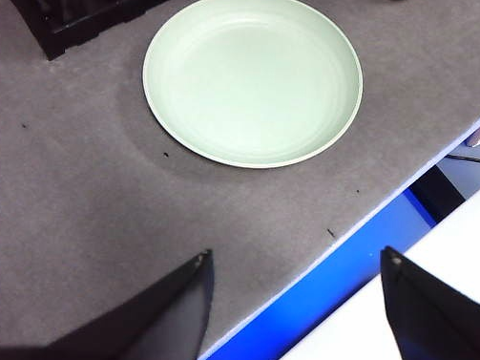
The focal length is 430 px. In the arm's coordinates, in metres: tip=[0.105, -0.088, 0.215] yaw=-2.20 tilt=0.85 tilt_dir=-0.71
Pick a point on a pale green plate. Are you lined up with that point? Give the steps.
Pale green plate: pixel (251, 76)
Spot straight below the gripper: (271, 346)
Gap right in the image ~ -0.026 m
Gap up in the image ~ 0.242 m
Image right, in the arm's axes = (cos(yaw), sin(yaw)) = (cos(-2.20), sin(-2.20)) = (-0.589, -0.808)
Image up, in the arm's axes = (-sin(yaw), cos(yaw)) = (0.808, -0.589)
Move = gap right * image right + gap up * image up = -0.026 * (-0.589, -0.808) + 0.242 * (0.808, -0.589) = (0.211, -0.122) m
New position = tip + move = (0.105, -0.088) + (0.211, -0.122) = (0.316, -0.210) m
Distance to move = sqrt(0.211**2 + (-0.122)**2) = 0.244 m
Lined up (within 0.02 m)? 0.244 >= 0.02, so no
